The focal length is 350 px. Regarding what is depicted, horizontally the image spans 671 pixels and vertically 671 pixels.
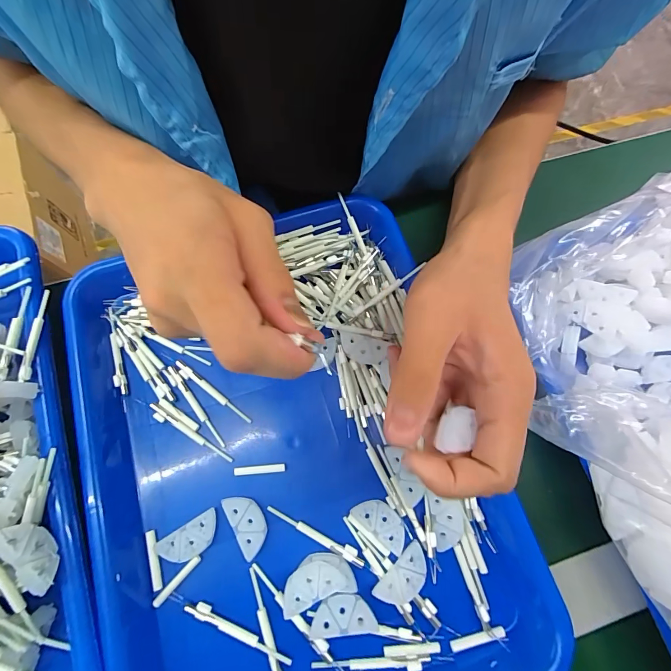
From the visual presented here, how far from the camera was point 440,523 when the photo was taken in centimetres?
22.7

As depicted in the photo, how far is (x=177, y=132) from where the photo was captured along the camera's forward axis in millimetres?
187

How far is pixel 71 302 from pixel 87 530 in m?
0.15

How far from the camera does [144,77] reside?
0.16 metres

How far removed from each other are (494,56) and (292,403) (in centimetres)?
23.5

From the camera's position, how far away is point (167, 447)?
24.6 centimetres

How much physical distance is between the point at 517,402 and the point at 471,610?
0.15 m

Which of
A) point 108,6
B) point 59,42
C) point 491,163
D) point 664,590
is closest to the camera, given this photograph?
point 108,6

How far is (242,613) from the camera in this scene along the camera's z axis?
0.22m

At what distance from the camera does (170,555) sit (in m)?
0.22

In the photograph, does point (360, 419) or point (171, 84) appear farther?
point (360, 419)

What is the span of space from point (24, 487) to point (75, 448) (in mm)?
30

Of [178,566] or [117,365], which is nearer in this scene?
[178,566]

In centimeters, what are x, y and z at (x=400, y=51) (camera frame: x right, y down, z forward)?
(3.0, -13.1, 16.3)

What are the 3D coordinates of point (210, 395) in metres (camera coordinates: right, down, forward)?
(-0.090, 0.043, 0.254)

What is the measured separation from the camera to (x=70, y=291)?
0.825ft

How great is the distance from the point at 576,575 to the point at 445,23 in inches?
12.83

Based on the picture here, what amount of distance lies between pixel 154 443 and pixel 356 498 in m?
0.14

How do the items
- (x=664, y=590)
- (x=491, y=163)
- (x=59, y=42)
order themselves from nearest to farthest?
(x=59, y=42), (x=664, y=590), (x=491, y=163)

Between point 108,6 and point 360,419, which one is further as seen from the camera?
point 360,419

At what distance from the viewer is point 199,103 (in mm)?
182

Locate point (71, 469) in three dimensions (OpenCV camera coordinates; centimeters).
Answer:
(-16.1, 8.2, 21.6)

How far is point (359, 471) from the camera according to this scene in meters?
0.24
